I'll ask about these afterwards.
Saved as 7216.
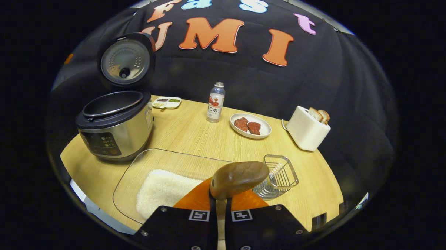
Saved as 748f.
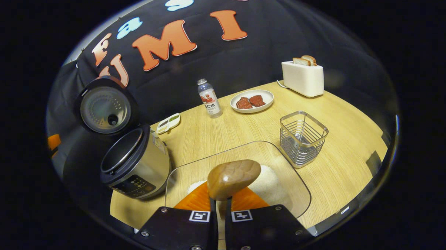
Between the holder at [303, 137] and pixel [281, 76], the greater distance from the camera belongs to pixel [281, 76].
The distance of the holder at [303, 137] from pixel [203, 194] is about 11.5 in.
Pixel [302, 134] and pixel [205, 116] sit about 17.6 in from each other.
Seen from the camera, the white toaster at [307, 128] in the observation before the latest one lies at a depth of 16.2 in.
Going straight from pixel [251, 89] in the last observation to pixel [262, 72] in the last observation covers 5.7 in.
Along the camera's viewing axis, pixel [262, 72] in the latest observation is 26.1 in out.
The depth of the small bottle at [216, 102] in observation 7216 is 18.9 in.
